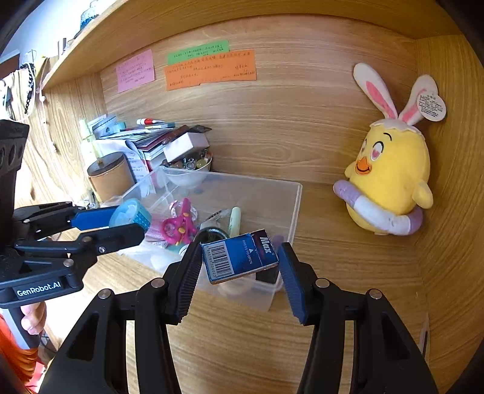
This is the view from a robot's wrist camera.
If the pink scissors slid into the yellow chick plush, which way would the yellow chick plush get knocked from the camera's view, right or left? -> right
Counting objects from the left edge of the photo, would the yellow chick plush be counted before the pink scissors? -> no
